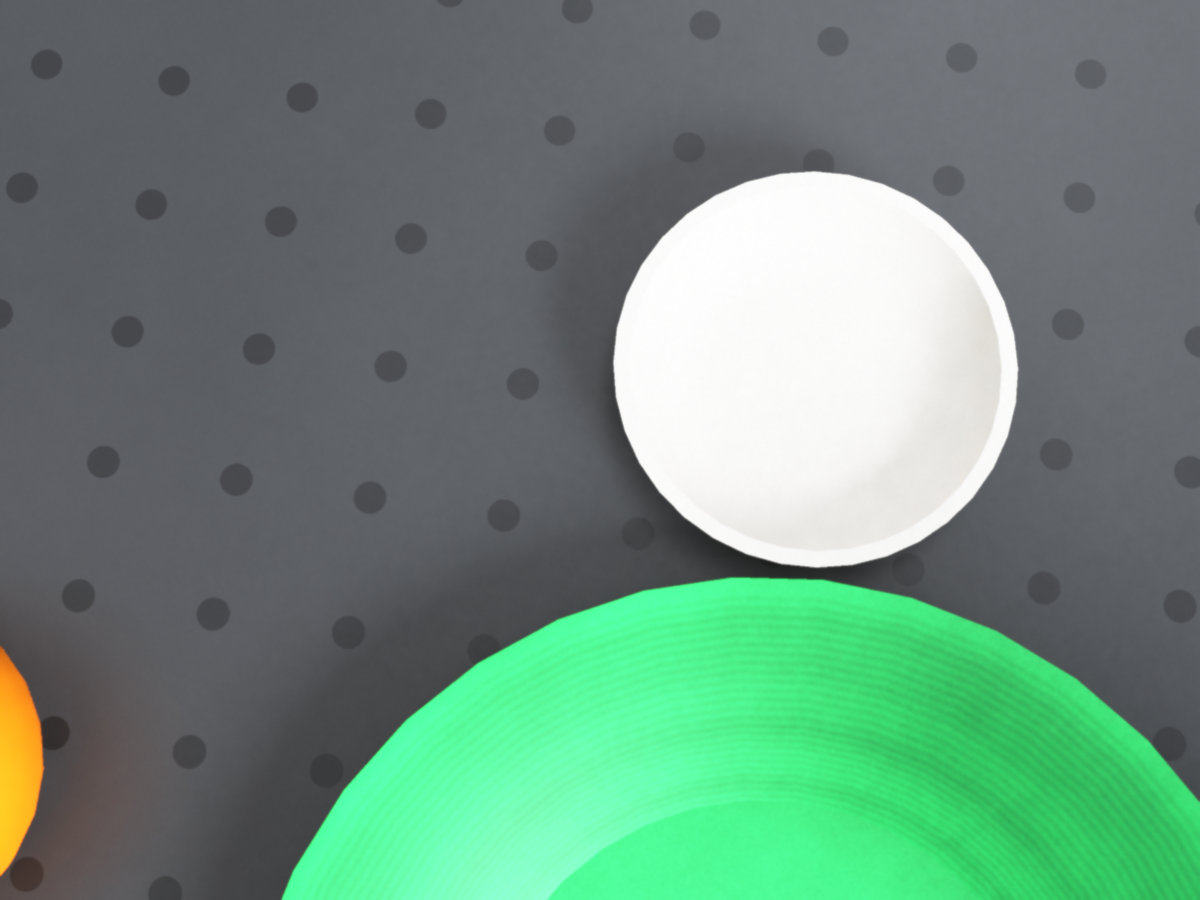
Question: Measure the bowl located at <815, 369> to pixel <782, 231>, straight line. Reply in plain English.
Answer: Between the bowl located at <815, 369> and pixel <782, 231>, the distance is 2.9 cm.

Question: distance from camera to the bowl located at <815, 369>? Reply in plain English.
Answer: Relative to the camera, the bowl located at <815, 369> sits at a depth of 33.2 cm.

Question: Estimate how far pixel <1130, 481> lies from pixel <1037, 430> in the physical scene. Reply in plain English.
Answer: distance from pixel <1037, 430> to pixel <1130, 481> is roughly 2.1 cm

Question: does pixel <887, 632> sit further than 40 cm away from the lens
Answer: no

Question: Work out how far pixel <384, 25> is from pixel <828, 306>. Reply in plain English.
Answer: A string stretched from pixel <384, 25> to pixel <828, 306> would measure 11.2 cm.

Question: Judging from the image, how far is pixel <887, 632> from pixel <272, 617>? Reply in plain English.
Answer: A string stretched from pixel <887, 632> to pixel <272, 617> would measure 12.2 cm.

